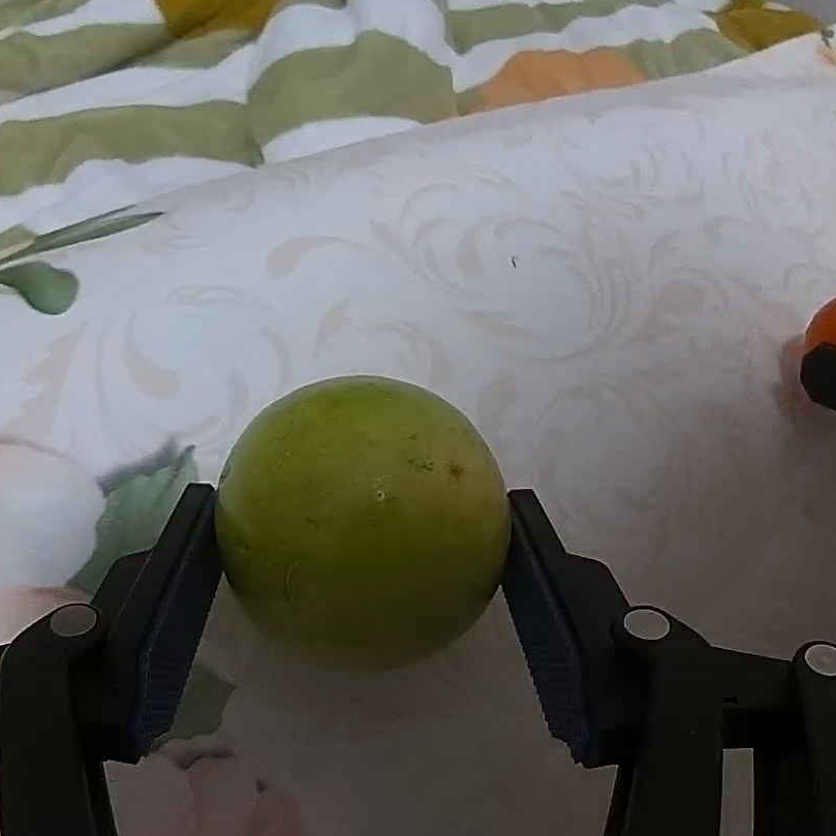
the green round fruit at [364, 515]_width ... 4.7 centimetres
